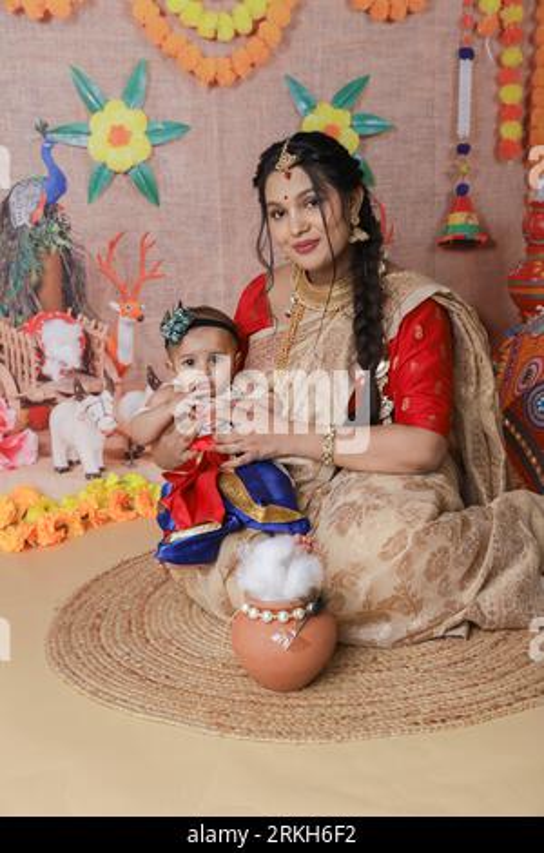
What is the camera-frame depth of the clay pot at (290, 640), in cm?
226.4
